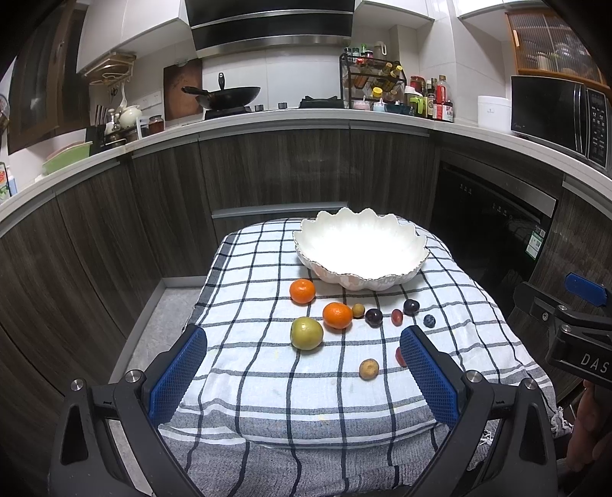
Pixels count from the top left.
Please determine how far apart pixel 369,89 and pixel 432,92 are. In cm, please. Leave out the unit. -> 38.3
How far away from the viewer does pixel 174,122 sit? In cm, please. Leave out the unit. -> 112.0
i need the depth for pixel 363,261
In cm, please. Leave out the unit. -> 49.7
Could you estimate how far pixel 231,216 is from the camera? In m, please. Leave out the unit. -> 0.960
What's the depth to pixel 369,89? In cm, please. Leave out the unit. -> 103.8
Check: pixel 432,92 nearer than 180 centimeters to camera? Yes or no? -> Yes.
